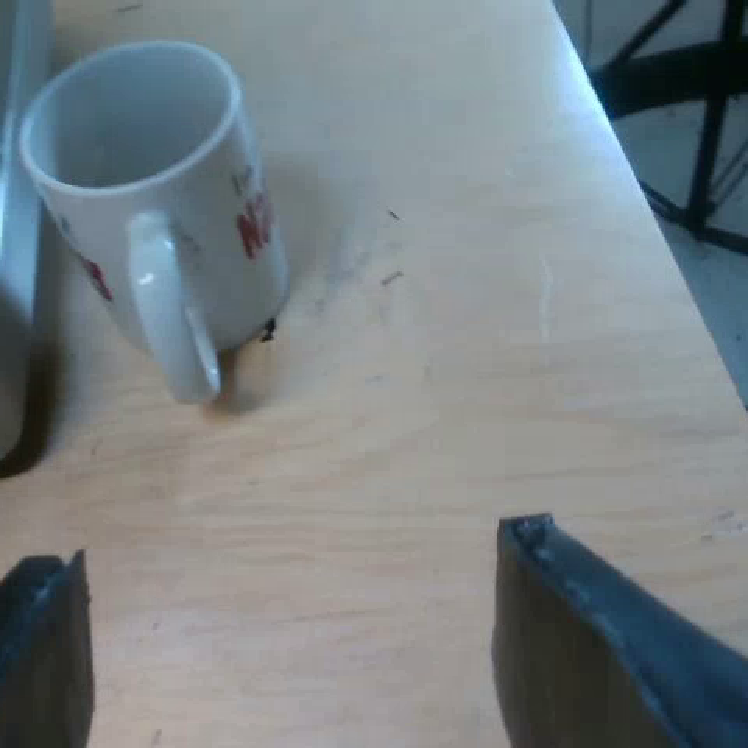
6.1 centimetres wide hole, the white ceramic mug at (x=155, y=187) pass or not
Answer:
Nope
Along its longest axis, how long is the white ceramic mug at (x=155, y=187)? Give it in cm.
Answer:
Roughly 12 centimetres
